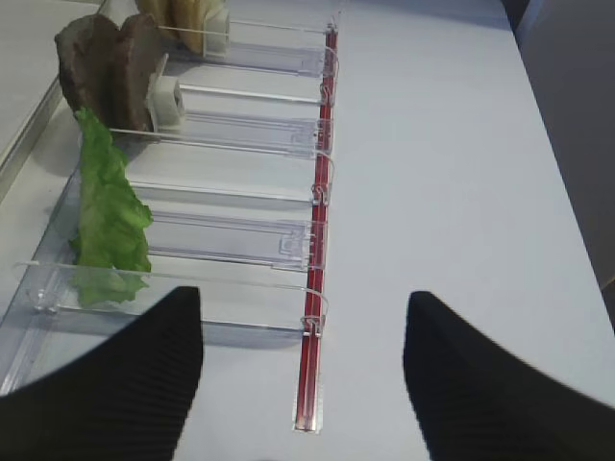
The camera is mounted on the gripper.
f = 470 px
Operator: Tell me the gap between the fingertips and the lettuce seen at x=107, y=210.
[A] 1.7 inches
[B] 7.0 inches
[C] 2.8 inches
[D] 4.4 inches
Robot: [B] 7.0 inches
Operator: Determine whether the red strip seen at x=323, y=220 is within 19 inches of the end-effector fingertips.
[A] No
[B] Yes
Robot: [B] Yes
